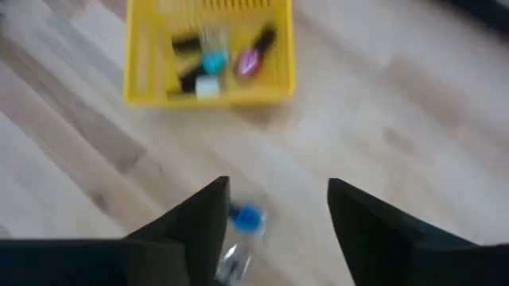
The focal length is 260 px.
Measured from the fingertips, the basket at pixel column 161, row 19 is 24.8 cm away.
